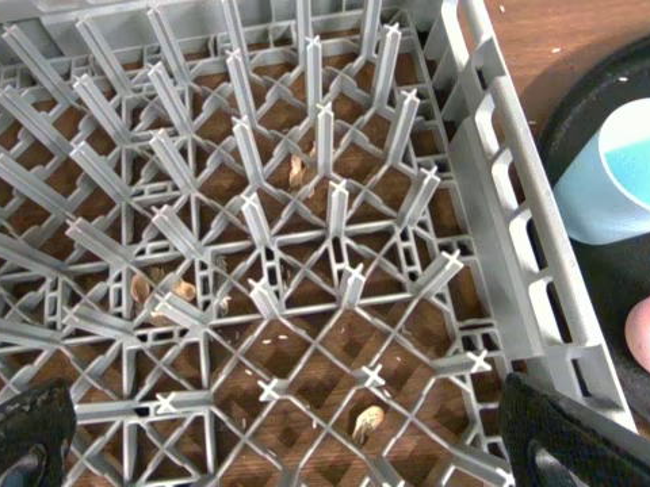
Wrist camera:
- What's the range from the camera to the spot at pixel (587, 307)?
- Its depth is about 227 mm.
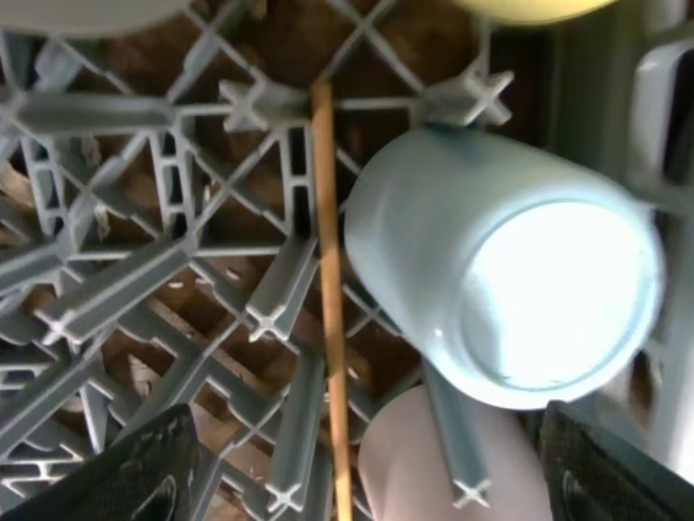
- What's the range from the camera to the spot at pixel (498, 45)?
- Its depth is about 175 mm.
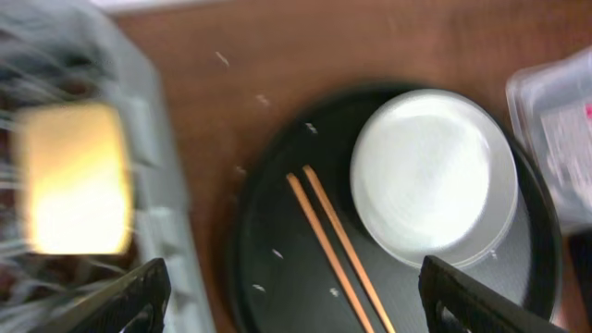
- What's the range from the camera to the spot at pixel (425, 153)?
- Its depth is about 344 mm.
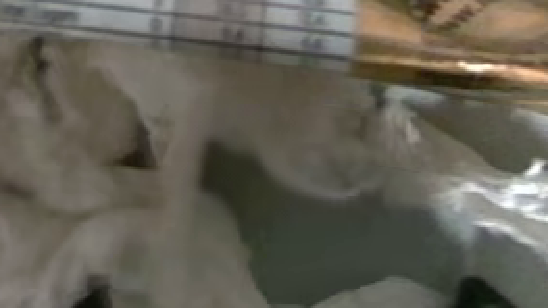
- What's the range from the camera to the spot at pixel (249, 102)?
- Its depth is about 88 mm.
